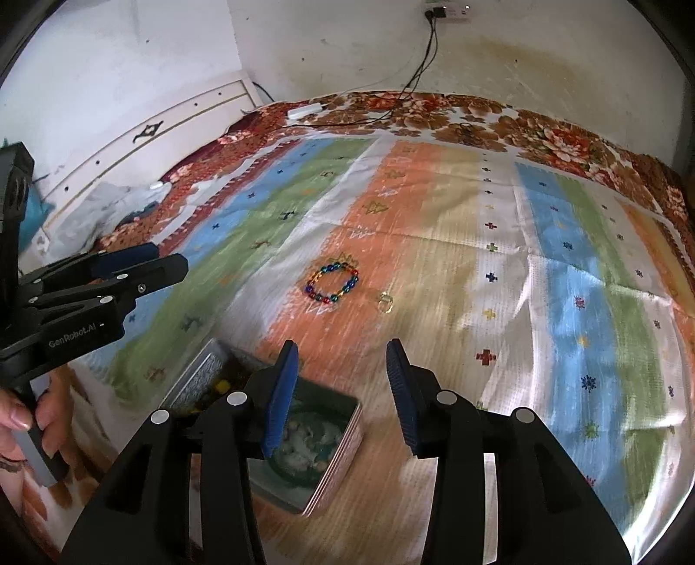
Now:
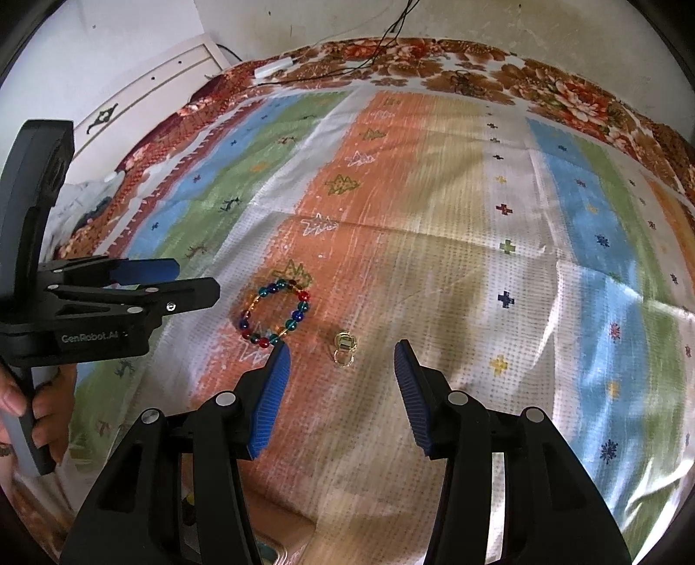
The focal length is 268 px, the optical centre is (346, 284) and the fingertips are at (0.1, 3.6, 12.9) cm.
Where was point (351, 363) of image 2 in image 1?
[390, 310]
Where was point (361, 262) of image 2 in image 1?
[392, 254]
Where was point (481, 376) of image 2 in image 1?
[478, 320]
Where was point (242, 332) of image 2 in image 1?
[308, 294]
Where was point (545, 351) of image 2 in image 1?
[522, 308]
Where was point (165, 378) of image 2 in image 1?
[237, 327]
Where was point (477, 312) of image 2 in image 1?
[472, 283]
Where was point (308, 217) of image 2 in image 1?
[352, 227]
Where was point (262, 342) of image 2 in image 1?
[324, 299]
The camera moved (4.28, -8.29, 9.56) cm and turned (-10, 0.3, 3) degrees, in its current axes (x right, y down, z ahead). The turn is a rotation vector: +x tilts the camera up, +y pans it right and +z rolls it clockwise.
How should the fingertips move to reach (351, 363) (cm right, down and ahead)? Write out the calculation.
In image 1: (390, 310)
Lens distortion: small
Corrected for the turn = (390, 310) rotated by (10, -0.3, -3) degrees = (389, 261)
Parallax in y = 261 - 363 = -102 px
Pixels from centre = 261 - 284 = -23 px
Depth = (focal length · move down - pixels from centre · move ahead) / parallax = (268 · (-8.29) - (-23) · 9.56) / (-102) = (-2221.72 - (-219.88)) / (-102) = -2001.84 / (-102) = 19.6 cm
Right of the camera = (x - centre x) · depth / focal length = (351 - 346) · 19.6 / 268 = 0.4 cm
Down from the camera = (y - centre y) · depth / focal length = (363 - 284) · 19.6 / 268 = 5.8 cm
Offset = (right, down, depth) - fingertips = (0.4, 5.8, 19.6) - (0.1, 3.6, 12.9) = (0.3, 2.2, 6.7) cm
Between the fingers? no
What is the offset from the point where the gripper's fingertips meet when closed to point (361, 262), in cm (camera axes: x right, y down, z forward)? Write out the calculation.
In image 1: (392, 254)
Lens distortion: small
Corrected for the turn = (392, 254) rotated by (10, -0.3, -3) degrees = (389, 203)
Parallax in y = 203 - 262 = -59 px
Pixels from centre = 203 - 284 = -81 px
Depth = (focal length · move down - pixels from centre · move ahead) / parallax = (268 · (-8.29) - (-81) · 9.56) / (-59) = (-2221.72 - (-774.36)) / (-59) = -1447.36 / (-59) = 24.5 cm
Right of the camera = (x - centre x) · depth / focal length = (361 - 346) · 24.5 / 268 = 1.4 cm
Down from the camera = (y - centre y) · depth / focal length = (262 - 284) · 24.5 / 268 = -2.0 cm
Offset = (right, down, depth) - fingertips = (1.4, -2.0, 24.5) - (0.1, 3.6, 12.9) = (1.3, -5.6, 11.6) cm
Between the fingers? no
